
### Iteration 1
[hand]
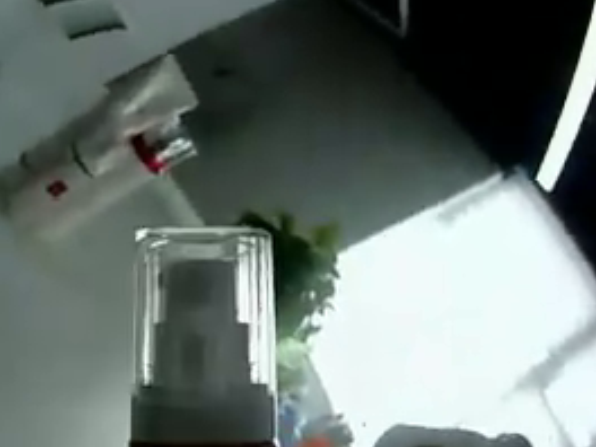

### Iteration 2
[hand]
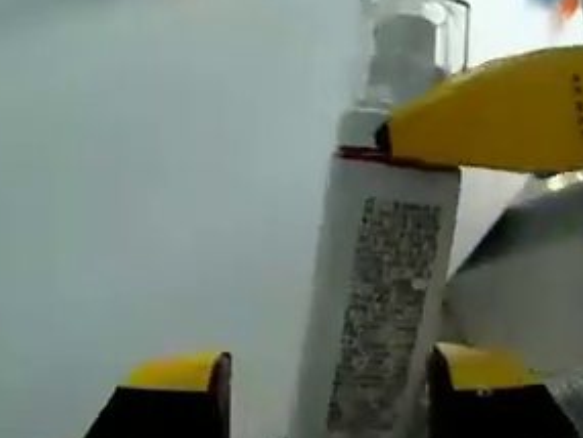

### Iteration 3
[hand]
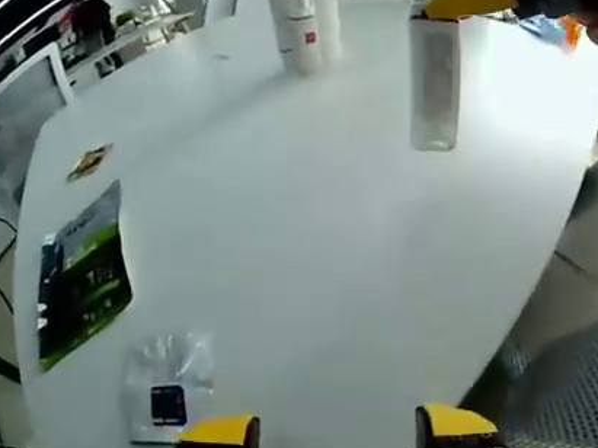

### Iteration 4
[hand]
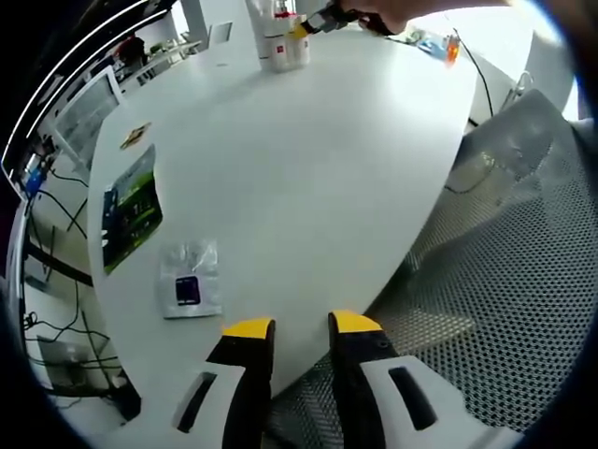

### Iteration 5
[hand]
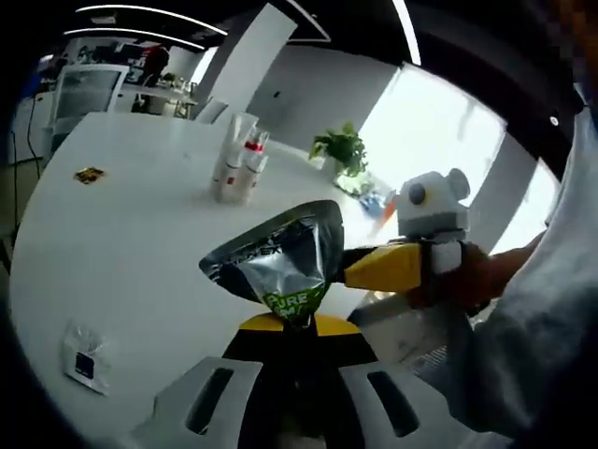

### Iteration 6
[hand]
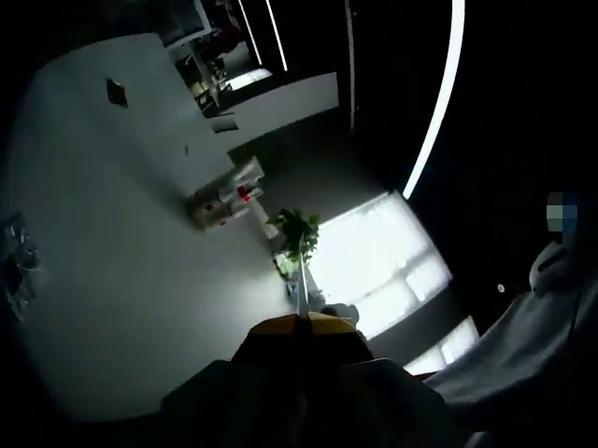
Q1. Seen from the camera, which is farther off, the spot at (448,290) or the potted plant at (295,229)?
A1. For the spot at (448,290) versus the potted plant at (295,229), the deeper object is the spot at (448,290).

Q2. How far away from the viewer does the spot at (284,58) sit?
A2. The estimated depth of the spot at (284,58) from the camera is 3.81 meters.

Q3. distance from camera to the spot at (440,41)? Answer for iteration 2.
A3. Measured from the camera, the spot at (440,41) is 0.09 meters away.

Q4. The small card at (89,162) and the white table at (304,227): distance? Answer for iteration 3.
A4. Between the small card at (89,162) and the white table at (304,227), the distance is 0.34 meters.

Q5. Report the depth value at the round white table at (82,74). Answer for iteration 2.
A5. The round white table at (82,74) has a depth from the camera of 0.24 meters.

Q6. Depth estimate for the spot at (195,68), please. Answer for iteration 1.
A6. Along the camera's viewing axis, the spot at (195,68) is 3.49 meters out.

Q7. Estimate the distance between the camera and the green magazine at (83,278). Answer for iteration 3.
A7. Measured from the camera, the green magazine at (83,278) is 0.20 meters away.

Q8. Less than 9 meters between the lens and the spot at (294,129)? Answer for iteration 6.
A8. Yes.

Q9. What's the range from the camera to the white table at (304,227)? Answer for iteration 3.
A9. The range from the camera to the white table at (304,227) is 0.20 meters.

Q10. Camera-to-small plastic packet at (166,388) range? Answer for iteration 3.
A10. The z-distance from the camera to the small plastic packet at (166,388) is 0.14 meters.

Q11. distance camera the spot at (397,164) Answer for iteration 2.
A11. From the lens, the spot at (397,164) is about 0.08 meters away.

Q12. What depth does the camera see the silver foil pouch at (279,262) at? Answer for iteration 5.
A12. The distance between the lens and the silver foil pouch at (279,262) is 0.10 meters.

